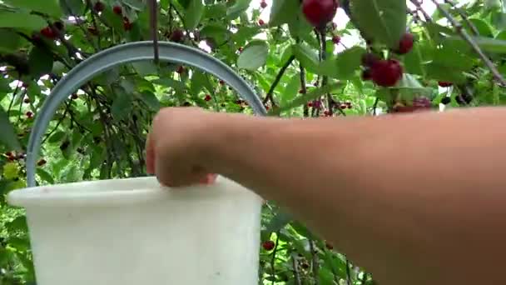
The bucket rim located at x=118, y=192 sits 1148 millimetres from the camera.
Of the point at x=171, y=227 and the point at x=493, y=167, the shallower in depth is the point at x=493, y=167.
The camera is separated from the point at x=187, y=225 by 1187 millimetres.
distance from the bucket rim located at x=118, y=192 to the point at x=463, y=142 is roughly 418 millimetres
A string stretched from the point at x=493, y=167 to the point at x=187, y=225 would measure 435 millimetres.
